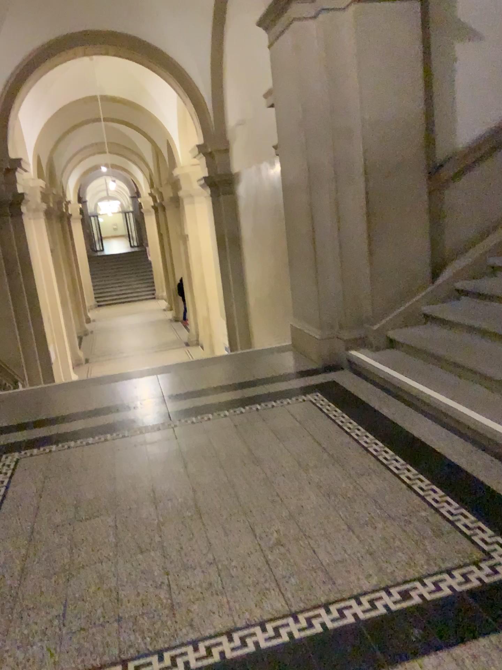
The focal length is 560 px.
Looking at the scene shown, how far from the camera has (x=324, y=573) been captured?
85.6 inches

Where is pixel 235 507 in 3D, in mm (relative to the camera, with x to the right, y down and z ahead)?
(-71, 883, 2727)

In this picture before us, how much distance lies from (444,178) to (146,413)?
313 centimetres

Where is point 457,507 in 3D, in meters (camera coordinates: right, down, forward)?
(0.94, 0.81, 2.52)

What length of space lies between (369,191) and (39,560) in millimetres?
3414

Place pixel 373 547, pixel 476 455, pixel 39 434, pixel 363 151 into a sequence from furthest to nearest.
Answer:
pixel 363 151
pixel 39 434
pixel 476 455
pixel 373 547

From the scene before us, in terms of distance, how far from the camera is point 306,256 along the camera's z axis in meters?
4.89

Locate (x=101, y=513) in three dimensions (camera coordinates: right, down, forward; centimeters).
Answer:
(-75, 94, 281)

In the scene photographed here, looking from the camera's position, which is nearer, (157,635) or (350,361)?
(157,635)

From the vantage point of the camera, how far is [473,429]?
3160 mm

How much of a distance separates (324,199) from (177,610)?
11.0 ft

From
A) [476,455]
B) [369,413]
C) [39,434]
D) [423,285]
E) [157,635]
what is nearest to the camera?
[157,635]

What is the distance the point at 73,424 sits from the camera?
13.8ft

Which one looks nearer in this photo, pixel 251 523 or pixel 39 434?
pixel 251 523

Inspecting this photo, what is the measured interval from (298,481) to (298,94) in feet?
10.3

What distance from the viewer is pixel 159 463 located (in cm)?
334

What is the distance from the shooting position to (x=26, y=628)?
2049mm

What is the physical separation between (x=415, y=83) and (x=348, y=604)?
3812mm

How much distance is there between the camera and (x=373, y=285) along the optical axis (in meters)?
4.53

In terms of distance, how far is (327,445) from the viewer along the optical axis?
11.0ft

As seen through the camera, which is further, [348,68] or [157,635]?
[348,68]

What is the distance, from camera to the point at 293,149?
475 centimetres

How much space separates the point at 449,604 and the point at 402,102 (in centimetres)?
362
